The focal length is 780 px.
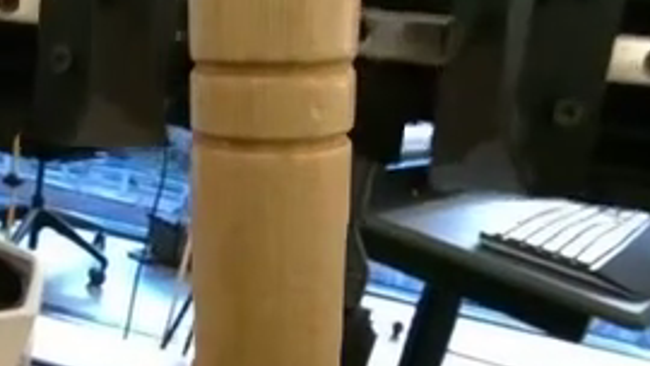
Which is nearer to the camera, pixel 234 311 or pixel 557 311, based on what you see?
pixel 234 311

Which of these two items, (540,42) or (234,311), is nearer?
(234,311)

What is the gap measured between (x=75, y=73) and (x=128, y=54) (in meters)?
0.013

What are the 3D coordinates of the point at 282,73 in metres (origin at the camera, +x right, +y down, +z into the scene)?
(-0.005, -0.011, 0.079)

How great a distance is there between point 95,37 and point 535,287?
794mm

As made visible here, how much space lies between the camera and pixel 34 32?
182mm

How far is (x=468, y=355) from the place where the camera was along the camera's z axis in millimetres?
2831

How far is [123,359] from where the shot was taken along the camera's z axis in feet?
1.936

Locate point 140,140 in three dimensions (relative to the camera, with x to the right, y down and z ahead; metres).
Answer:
(-0.041, -0.009, 0.170)

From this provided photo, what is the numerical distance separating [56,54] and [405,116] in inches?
3.20

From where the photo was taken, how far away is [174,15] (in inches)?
6.64

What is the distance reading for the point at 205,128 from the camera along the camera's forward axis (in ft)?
0.267

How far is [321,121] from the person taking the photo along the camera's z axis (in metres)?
0.081

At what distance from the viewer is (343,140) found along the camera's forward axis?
0.278 ft

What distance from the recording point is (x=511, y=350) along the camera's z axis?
299.7cm

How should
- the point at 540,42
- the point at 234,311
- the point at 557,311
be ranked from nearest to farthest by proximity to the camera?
1. the point at 234,311
2. the point at 540,42
3. the point at 557,311

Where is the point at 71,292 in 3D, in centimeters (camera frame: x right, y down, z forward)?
(-86.2, 36.6, 252.8)

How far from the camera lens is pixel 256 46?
0.256 feet

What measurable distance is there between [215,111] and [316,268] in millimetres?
20

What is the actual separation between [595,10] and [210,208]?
4.24 inches

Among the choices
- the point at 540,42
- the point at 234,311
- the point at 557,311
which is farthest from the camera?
the point at 557,311
